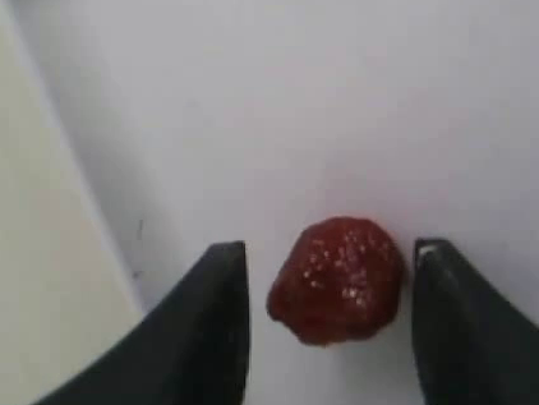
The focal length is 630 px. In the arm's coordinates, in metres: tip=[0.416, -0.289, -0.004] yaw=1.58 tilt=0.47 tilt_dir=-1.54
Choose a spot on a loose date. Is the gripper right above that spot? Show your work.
Loose date: pixel (337, 280)
Going straight down, the gripper lands at: (336, 282)
Offset right in the picture ≈ 0.000 m
Offset up in the picture ≈ 0.000 m
Picture right, in the arm's axes = (cos(yaw), sin(yaw)) = (cos(1.58), sin(1.58)) = (-0.009, 1.000)
Picture up, in the arm's axes = (-sin(yaw), cos(yaw)) = (-1.000, -0.009)
Move = offset right · picture right + offset up · picture up = 0.000 · (-0.009, 1.000) + 0.000 · (-1.000, -0.009) = (0.000, 0.000) m
Goal = tip + move = (0.416, -0.289) + (0.000, 0.000) = (0.416, -0.289) m
Distance to move = √(0.000² + 0.000²) = 0.000 m
Lined up (within 0.02 m)? 0.000 < 0.02, so yes
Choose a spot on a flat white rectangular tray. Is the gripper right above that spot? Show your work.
Flat white rectangular tray: pixel (236, 33)
Going straight down, the gripper lands at: (336, 282)
Offset right in the picture ≈ -0.030 m
Offset up in the picture ≈ 0.043 m
Picture right, in the arm's axes = (cos(yaw), sin(yaw)) = (cos(1.58), sin(1.58)) = (-0.009, 1.000)
Picture up, in the arm's axes = (-sin(yaw), cos(yaw)) = (-1.000, -0.009)
Move = offset right · picture right + offset up · picture up = -0.030 · (-0.009, 1.000) + 0.043 · (-1.000, -0.009) = (-0.043, -0.030) m
Goal = tip + move = (0.416, -0.289) + (-0.043, -0.030) = (0.373, -0.319) m
Distance to move = √((-0.043)² + (-0.030)²) = 0.052 m
Lined up (within 0.02 m)? 0.052 ≥ 0.02, so no
